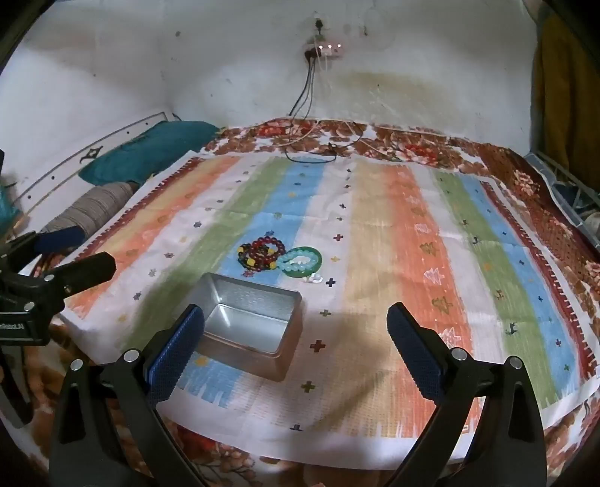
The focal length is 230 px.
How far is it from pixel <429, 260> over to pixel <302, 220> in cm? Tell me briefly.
~27.6 cm

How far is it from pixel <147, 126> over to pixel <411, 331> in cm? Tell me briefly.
~143.4 cm

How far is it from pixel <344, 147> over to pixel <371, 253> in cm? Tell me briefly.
~60.3 cm

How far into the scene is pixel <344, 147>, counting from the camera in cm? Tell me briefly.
85.4 cm, roughly.

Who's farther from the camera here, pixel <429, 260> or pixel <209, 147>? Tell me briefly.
Pixel <209, 147> is more distant.

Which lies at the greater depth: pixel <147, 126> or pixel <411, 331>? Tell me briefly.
Pixel <147, 126> is more distant.

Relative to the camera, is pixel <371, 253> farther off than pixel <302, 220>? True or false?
false

